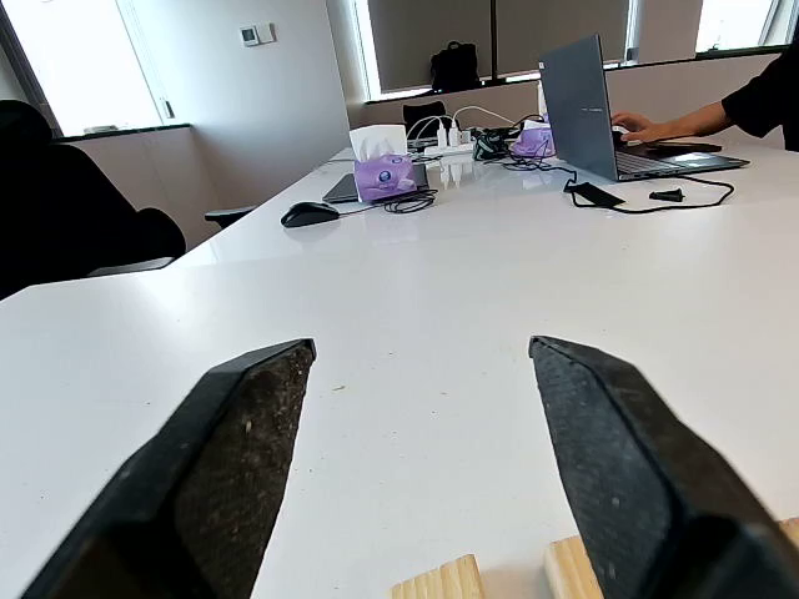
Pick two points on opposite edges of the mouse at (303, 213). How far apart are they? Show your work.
Real span ≈ 10.0 cm
Endpoints: (283, 217), (334, 209)
Span in the image = √((334 − 283)² + (217 − 209)²) = 52 px
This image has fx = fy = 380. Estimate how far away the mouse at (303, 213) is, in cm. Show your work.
Depth = focal length × real span ÷ span in the image = 380 × 10.0 ÷ 52 = 73.1 cm
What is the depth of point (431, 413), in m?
0.251
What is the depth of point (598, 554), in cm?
6.7
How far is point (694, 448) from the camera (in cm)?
5.5
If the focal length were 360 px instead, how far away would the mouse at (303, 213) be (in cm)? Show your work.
Depth = focal length × real span ÷ span in the image = 360 × 10.0 ÷ 52 = 69.2 cm
